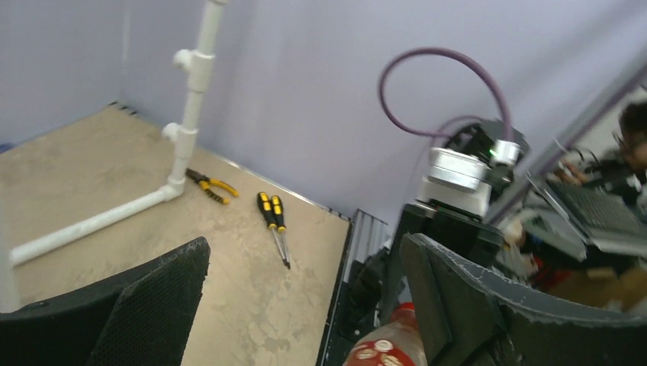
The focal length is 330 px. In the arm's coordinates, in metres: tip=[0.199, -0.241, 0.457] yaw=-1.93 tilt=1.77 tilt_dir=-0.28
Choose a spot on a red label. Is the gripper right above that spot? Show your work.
Red label: at (371, 348)
Spot straight below the gripper: below the image
Error right in the image ~ 0.083 m
Error up in the image ~ 0.015 m
Image right, in the arm's axes = (cos(yaw), sin(yaw)) = (cos(-1.93), sin(-1.93)) = (-0.352, -0.936)
Image up, in the arm's axes = (-sin(yaw), cos(yaw)) = (0.936, -0.352)
Move = error right * image right + error up * image up = 0.083 * (-0.352, -0.936) + 0.015 * (0.936, -0.352) = (-0.015, -0.083) m
Goal = tip + move = (0.199, -0.241) + (-0.015, -0.083) = (0.184, -0.324) m
Distance to move = sqrt((-0.015)**2 + (-0.083)**2) = 0.084 m
Lined up (within 0.02 m)? 0.084 >= 0.02, so no
